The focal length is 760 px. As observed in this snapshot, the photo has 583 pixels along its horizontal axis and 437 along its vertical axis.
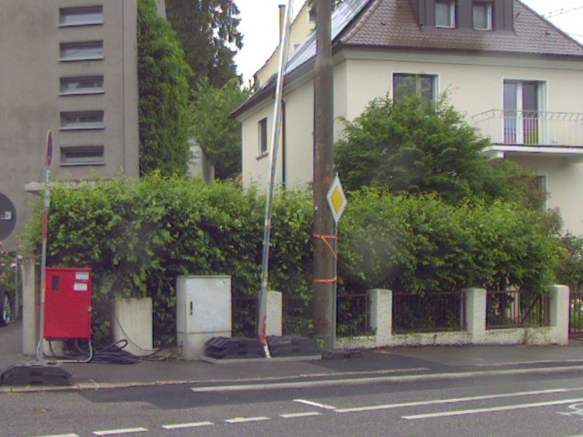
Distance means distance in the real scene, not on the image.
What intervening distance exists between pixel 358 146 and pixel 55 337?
10.9 m

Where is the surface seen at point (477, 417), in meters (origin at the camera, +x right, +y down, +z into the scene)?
(1.81, 1.91, 7.98)

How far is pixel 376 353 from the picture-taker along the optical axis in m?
12.4

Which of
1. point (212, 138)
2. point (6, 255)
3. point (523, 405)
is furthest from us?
point (212, 138)

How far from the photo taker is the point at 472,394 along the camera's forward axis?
921 centimetres

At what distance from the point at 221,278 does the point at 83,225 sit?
2.24m

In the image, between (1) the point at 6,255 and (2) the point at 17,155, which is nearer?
(1) the point at 6,255

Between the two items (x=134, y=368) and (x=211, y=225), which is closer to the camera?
(x=134, y=368)

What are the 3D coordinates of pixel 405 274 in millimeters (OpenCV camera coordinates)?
(2024, 996, 14613)

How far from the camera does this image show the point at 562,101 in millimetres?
27706

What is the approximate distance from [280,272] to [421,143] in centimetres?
797

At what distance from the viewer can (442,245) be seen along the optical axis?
15642mm

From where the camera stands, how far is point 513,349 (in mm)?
14087

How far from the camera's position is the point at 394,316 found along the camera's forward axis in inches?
577

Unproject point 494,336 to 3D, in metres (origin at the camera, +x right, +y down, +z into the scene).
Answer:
(3.86, 2.24, 15.83)

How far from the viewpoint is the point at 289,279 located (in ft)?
42.6

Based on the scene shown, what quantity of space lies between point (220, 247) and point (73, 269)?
261 centimetres

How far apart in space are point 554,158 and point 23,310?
21.2 m

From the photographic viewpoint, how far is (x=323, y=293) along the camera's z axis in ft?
42.0

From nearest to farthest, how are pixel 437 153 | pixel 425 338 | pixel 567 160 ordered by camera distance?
pixel 425 338, pixel 437 153, pixel 567 160

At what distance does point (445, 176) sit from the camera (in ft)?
63.7

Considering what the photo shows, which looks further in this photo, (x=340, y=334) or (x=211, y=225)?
(x=340, y=334)

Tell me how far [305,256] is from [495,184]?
28.4 ft
